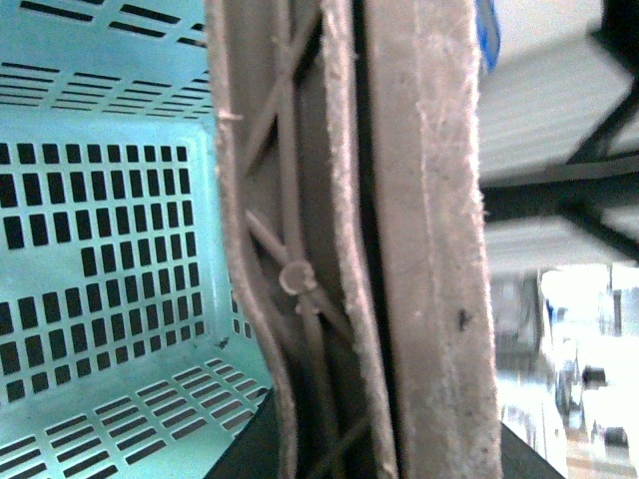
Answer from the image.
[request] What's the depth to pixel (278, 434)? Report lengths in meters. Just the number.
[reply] 0.061
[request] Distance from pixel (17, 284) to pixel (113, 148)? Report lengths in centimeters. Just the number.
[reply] 11.1
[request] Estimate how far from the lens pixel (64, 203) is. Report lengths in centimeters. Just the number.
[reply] 26.7
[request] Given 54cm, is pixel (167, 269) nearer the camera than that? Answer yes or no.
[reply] Yes
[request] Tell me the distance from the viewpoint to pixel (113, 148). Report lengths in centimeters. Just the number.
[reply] 28.6
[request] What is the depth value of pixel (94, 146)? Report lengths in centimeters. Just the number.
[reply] 27.7
